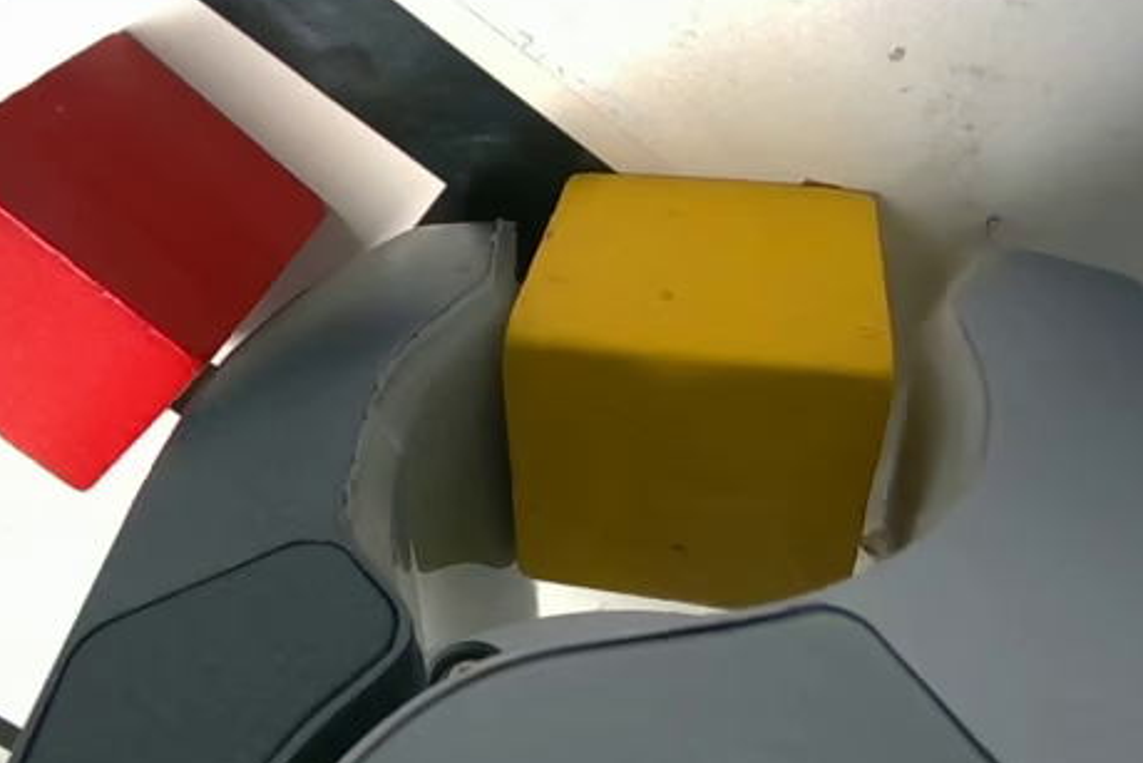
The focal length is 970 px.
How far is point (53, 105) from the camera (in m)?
0.12
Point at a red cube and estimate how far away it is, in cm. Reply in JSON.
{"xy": [93, 232], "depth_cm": 11.8}
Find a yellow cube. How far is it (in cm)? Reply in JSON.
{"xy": [699, 364], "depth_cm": 9.9}
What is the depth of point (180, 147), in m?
0.14
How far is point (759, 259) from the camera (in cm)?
11.2
